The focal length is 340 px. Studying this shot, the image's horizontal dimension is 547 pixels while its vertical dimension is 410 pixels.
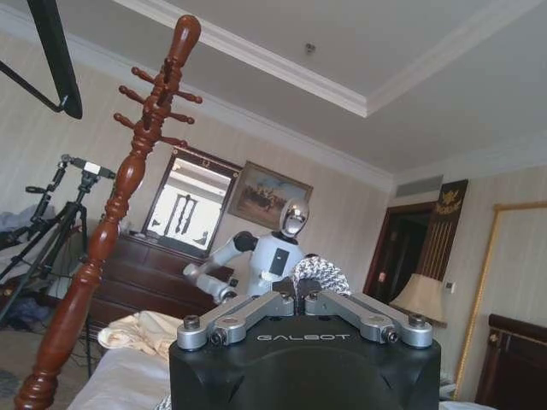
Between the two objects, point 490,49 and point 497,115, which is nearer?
point 490,49

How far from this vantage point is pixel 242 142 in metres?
3.661

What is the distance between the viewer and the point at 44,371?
1009mm

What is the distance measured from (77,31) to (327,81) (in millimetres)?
2396

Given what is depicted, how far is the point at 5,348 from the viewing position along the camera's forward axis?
2100mm

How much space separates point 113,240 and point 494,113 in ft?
8.270

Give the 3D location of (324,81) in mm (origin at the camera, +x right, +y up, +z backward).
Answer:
(410, 1070, -2815)

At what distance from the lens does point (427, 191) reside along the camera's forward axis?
3.387 m

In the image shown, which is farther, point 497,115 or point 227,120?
point 227,120

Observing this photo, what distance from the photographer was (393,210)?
12.587 ft

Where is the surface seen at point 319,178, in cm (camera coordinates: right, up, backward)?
(50.0, 35.6, -385.2)

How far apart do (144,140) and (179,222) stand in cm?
234.9

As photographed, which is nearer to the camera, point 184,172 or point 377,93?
point 377,93

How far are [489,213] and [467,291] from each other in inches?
24.76

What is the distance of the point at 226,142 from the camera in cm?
362.1

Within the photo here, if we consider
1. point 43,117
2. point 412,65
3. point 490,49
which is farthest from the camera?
point 43,117

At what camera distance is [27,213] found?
9.766ft

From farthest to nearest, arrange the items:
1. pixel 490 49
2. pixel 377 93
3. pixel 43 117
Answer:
pixel 43 117 → pixel 377 93 → pixel 490 49

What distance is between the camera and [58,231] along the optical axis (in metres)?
1.790

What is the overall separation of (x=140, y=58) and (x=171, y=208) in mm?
1492

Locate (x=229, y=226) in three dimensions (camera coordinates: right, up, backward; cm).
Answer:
(-48.1, -18.4, -354.1)

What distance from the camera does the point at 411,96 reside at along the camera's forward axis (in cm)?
244.8

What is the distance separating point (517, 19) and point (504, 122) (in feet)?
3.207
